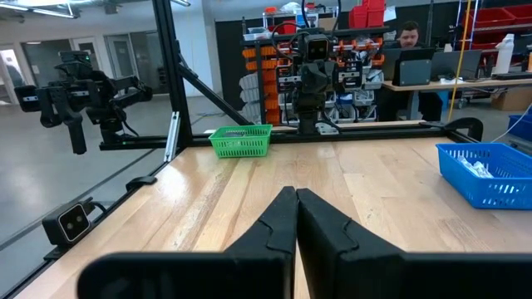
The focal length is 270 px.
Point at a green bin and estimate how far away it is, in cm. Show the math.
Location: (243, 140)
Opposite edges: (211, 142), (269, 140)
Size in the image = √((269 - 211)² + (142 - 140)²) = 58 px
Actual size ≈ 14.3 cm
Depth = focal length · actual size / size in the image = 270 · 14.3 / 58 = 66.6 cm
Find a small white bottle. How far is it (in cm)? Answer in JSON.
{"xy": [504, 46], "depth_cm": 207.1}
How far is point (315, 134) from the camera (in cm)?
75.4
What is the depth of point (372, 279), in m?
0.044
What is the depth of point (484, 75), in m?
2.109
